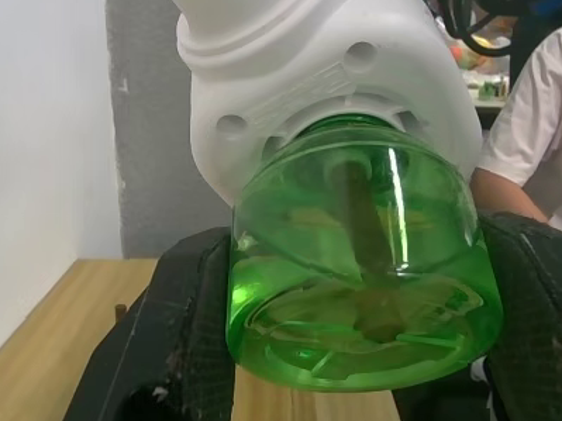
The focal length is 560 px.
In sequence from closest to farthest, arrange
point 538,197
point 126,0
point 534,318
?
point 534,318 < point 126,0 < point 538,197

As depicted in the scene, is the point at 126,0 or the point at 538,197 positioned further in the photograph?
the point at 538,197

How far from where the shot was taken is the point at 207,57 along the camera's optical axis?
9.7 centimetres

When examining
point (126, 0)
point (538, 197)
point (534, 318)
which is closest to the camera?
point (534, 318)

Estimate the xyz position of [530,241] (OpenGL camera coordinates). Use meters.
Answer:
(0.036, -0.004, -0.079)

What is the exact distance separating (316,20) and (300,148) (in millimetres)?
22

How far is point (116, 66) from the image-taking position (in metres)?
0.713

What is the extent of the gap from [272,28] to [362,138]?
0.024 m

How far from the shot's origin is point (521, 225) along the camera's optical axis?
0.278 ft

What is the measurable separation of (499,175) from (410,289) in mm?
925

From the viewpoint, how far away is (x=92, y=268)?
0.672 m

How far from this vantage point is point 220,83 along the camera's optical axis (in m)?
0.099

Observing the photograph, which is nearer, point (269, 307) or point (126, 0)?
point (269, 307)

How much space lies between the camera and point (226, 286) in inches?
3.42

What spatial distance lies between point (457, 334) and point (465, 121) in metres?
0.045

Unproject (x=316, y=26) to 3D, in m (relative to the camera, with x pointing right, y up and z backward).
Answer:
(0.006, 0.030, -0.090)

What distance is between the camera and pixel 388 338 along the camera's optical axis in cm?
8.4

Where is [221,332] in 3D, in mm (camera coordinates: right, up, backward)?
(-9, -18, -82)

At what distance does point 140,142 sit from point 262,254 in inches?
27.56

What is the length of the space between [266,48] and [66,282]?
0.590m

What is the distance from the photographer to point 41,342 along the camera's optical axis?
49.2 cm

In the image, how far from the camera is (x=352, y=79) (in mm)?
93

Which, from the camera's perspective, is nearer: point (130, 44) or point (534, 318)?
point (534, 318)
